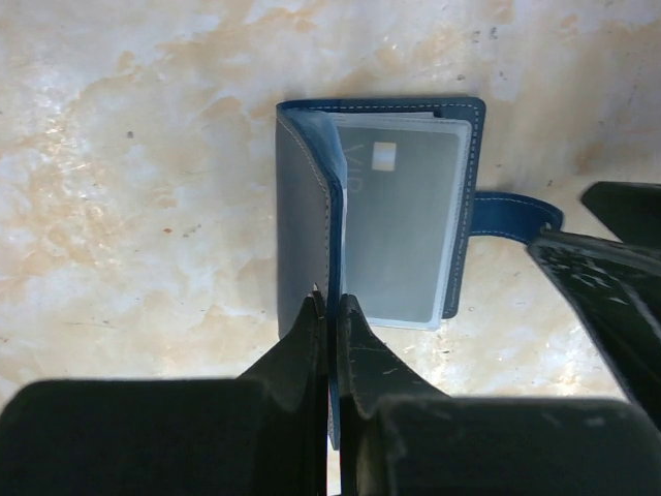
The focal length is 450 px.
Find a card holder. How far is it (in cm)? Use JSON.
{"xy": [372, 243], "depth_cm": 18.8}
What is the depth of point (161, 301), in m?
0.20
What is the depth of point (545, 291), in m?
0.23
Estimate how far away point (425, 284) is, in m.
0.20
